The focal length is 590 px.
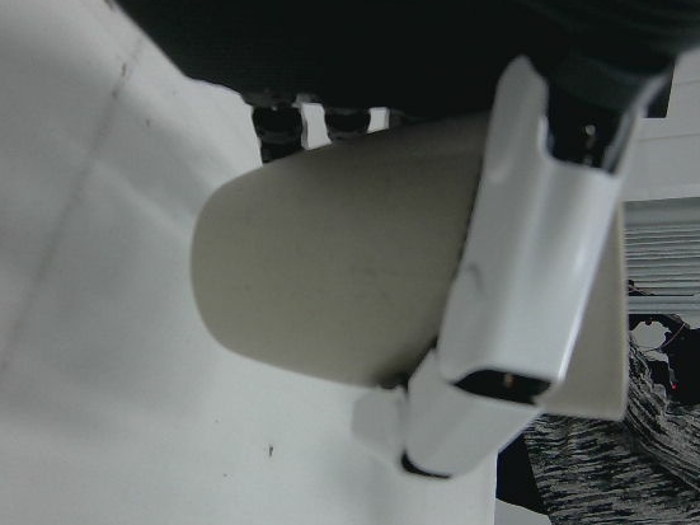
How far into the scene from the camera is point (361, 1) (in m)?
0.09

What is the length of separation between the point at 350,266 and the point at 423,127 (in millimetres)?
35

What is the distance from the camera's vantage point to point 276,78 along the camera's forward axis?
11.3cm

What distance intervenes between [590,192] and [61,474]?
0.23 m

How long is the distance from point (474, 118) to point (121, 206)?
194 millimetres

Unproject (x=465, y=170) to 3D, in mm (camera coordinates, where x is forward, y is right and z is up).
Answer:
(118, 23, 18)

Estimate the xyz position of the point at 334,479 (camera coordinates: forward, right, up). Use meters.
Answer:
(0.477, -0.012, -0.176)

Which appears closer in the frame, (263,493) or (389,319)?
(389,319)

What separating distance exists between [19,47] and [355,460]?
1.360 ft

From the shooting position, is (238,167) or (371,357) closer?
(371,357)

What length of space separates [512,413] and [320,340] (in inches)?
1.95

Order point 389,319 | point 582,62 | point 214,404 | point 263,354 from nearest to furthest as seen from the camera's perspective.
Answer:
point 582,62 → point 389,319 → point 263,354 → point 214,404

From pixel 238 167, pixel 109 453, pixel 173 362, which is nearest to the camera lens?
pixel 109 453

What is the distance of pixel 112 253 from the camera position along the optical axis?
0.26 meters

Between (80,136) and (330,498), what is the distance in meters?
0.34

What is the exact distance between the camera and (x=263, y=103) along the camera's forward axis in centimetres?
16.2

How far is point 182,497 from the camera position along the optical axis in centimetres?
29.9

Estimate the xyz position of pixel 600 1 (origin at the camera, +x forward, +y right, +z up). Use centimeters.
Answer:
(7.9, 3.4, 3.5)

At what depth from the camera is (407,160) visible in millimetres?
126

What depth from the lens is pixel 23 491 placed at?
0.708ft

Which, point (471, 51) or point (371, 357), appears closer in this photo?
point (471, 51)

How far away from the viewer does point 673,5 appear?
3.04 inches

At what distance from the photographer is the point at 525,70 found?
0.09 m
